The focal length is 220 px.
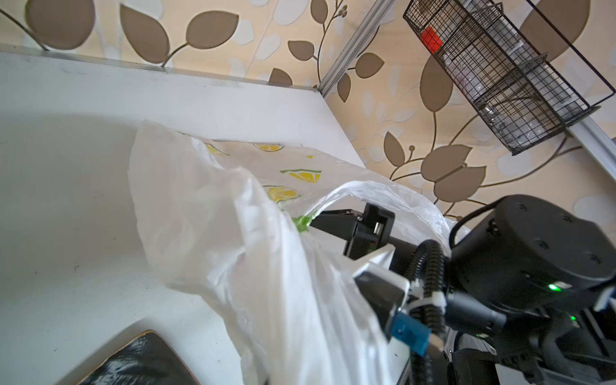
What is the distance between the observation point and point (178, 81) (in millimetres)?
438

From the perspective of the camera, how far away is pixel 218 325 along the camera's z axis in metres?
0.288

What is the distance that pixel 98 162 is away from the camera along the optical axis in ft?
0.975

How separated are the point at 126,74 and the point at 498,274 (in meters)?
0.565

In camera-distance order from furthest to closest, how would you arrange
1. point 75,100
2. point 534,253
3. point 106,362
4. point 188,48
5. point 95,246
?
1. point 188,48
2. point 75,100
3. point 95,246
4. point 106,362
5. point 534,253

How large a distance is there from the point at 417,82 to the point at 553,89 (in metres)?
0.272

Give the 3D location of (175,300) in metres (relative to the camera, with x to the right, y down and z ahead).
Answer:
(-0.169, 0.130, 0.276)

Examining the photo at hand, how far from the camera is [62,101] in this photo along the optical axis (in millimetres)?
307

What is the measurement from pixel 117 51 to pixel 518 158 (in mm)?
864

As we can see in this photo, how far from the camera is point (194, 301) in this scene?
0.934 feet

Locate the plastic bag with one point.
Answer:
(217,233)

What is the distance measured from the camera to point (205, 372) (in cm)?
25.9

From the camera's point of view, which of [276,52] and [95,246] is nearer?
[95,246]

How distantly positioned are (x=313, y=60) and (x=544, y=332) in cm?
71.8

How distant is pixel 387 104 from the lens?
0.680 m

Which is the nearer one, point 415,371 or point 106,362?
point 415,371

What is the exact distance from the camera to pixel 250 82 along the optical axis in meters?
0.590

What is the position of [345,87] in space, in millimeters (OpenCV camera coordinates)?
(134, -350, 762)
